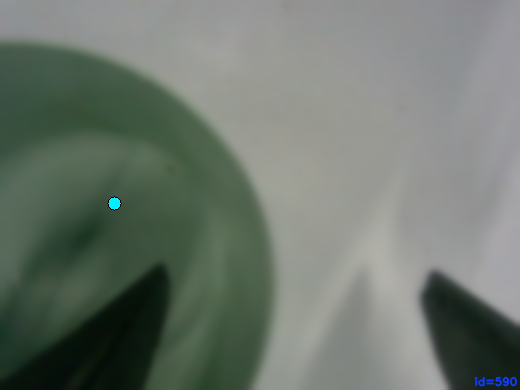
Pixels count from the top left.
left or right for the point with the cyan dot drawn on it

left

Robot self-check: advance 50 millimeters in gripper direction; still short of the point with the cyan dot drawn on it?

no

